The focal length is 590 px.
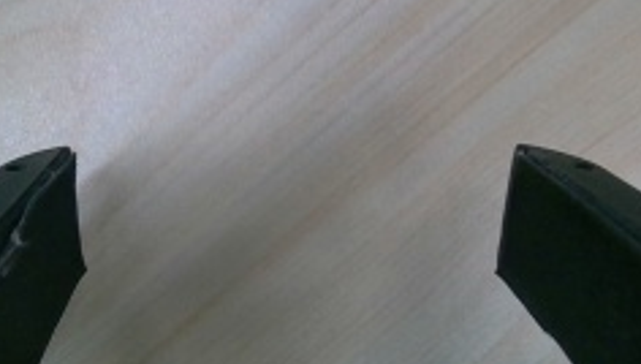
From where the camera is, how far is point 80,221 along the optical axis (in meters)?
0.12

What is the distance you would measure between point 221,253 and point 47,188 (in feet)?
0.16

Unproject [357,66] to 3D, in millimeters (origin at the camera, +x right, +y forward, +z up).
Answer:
(8, 130, 25)

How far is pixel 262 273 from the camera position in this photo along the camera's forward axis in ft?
0.41

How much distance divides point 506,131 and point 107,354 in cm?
9.9

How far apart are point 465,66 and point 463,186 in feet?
0.09

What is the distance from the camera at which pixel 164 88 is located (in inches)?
4.69

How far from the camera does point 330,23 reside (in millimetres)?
129

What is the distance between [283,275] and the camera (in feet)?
0.41

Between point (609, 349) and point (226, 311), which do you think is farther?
point (226, 311)

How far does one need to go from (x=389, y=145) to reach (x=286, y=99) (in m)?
0.03

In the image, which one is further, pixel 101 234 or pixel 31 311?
pixel 101 234

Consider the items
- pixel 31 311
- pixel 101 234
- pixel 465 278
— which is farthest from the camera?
pixel 465 278

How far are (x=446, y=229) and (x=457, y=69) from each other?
3.6 cm

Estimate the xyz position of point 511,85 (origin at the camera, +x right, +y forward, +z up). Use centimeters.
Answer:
(4.3, 14.0, 2.2)

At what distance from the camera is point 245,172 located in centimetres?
12.4

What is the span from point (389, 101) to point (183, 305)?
0.204ft

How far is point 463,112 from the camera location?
0.449 ft

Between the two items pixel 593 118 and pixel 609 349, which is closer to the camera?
pixel 609 349

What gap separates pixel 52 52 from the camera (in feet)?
0.37

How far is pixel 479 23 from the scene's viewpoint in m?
0.14

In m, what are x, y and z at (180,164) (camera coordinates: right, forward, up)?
(-0.029, 0.120, 0.004)

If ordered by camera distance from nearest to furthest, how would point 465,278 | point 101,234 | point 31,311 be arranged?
point 31,311 < point 101,234 < point 465,278
